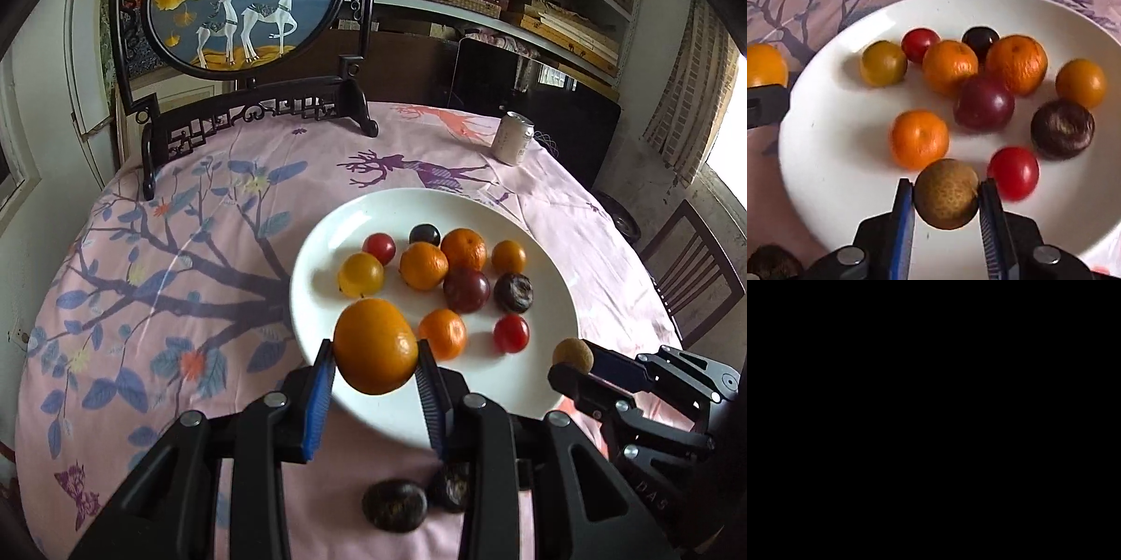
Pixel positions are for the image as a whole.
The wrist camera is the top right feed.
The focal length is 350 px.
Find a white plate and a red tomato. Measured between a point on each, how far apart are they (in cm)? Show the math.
White plate: at (1113, 49), depth ≈ 24.5 cm
Red tomato: at (1012, 172), depth ≈ 18.5 cm
Offset in the image plane ≈ 12.0 cm
Depth offset = 24.5 − 18.5 = 6.0 cm
Distance = √(offset in the image plane² + depth offset²) = √(12.0² + 6.0²) = 13.4 cm
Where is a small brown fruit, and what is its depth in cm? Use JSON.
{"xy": [946, 194], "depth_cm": 11.1}
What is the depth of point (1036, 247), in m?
0.079
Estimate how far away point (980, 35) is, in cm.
26.8
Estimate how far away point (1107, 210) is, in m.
0.170
